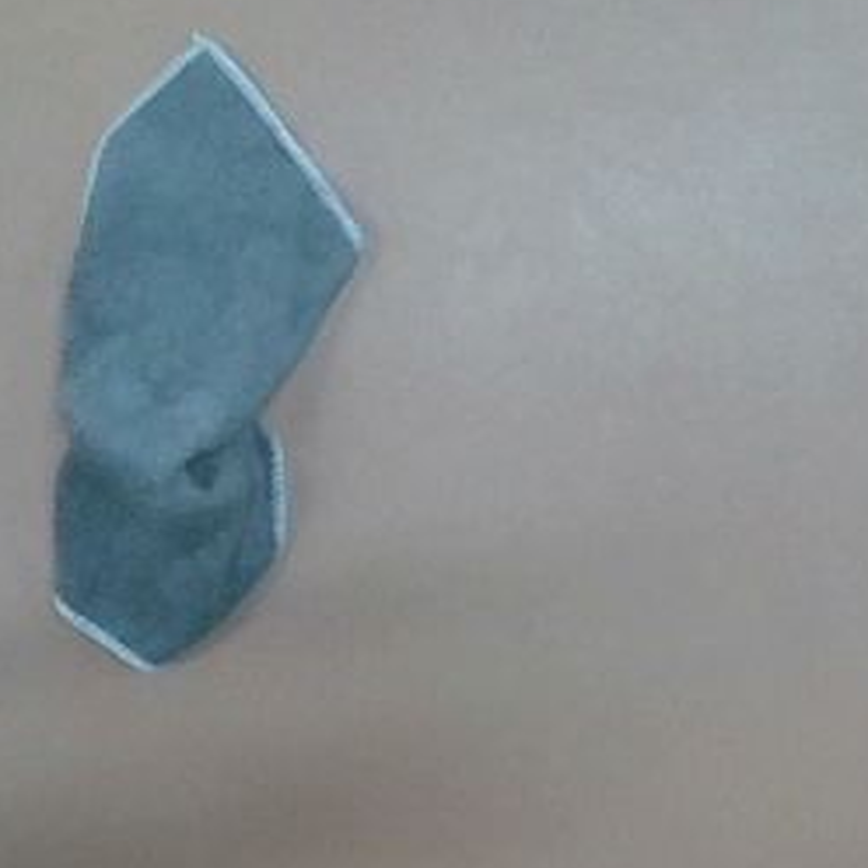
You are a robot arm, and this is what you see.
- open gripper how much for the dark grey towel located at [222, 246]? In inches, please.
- 3.9 inches
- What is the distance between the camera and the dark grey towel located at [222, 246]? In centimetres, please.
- Roughly 58.9 centimetres.
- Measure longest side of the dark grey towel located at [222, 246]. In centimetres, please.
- It comes to about 25.4 centimetres.
